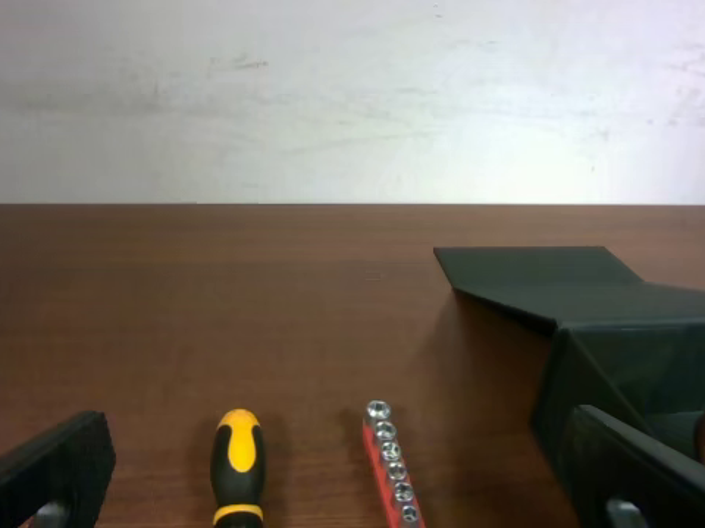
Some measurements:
<question>How far does the camera sit from the point at (670, 134)? Say it as you would aloud.</question>
<answer>sixty-four centimetres</answer>
<question>Is the point at (483, 333) out past 18 centimetres from the camera? (yes/no)</question>
<answer>yes</answer>
<question>What distance separates the point at (124, 172) from the camera? Say it as you would aloud.</question>
<answer>fifty-nine centimetres</answer>
<question>Camera distance of the point at (529, 451)? Say it as you would aloud.</question>
<answer>thirty-one centimetres</answer>
<question>Tell me how far it is between the point at (31, 267) and the point at (323, 431). Say it as you would aloud.</question>
<answer>thirty-five centimetres</answer>
<question>Tell me which of the point at (334, 480) and the point at (31, 267) is more distant from the lens.</question>
<answer>the point at (31, 267)</answer>
